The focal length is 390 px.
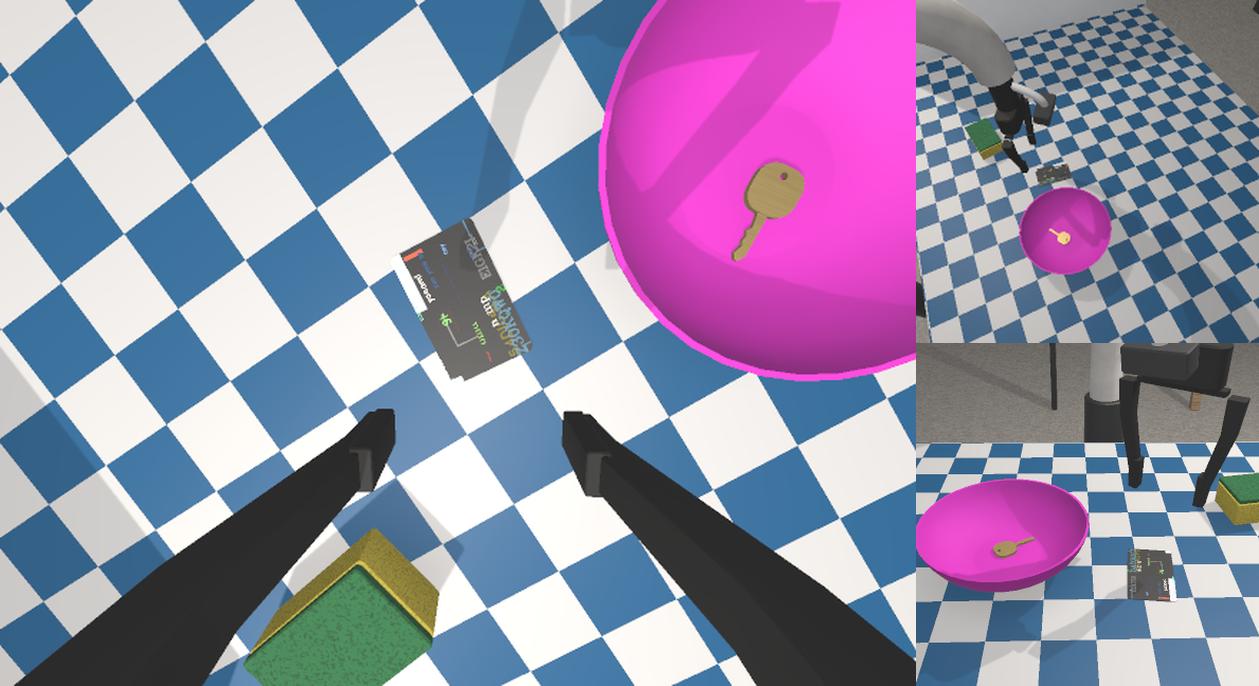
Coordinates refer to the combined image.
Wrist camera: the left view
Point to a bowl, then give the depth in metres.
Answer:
[744, 117], 0.207 metres

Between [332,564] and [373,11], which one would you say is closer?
[373,11]

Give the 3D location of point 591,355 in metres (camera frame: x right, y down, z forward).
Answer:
(0.080, 0.007, 0.233)

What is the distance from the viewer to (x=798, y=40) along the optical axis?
193mm

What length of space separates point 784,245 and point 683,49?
0.380 ft

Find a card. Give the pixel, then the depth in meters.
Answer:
[461, 302], 0.233 meters

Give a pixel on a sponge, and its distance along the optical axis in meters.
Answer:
(349, 622), 0.222 meters

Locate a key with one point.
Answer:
(768,198)

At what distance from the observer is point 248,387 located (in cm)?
24.9

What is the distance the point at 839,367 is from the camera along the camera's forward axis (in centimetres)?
17.8

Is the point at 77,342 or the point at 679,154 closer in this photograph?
the point at 679,154

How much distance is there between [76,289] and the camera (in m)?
0.247

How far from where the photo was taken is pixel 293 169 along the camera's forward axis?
0.228 meters

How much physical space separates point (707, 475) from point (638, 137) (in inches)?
7.85

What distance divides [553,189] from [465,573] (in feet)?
0.812

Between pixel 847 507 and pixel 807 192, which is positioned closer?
pixel 807 192

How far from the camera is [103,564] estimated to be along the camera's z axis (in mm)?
274

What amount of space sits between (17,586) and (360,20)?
1.460 feet

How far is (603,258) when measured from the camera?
0.738 ft

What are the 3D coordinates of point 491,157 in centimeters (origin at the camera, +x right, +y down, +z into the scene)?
(1.9, -10.5, 22.1)

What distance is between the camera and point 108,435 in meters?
0.260
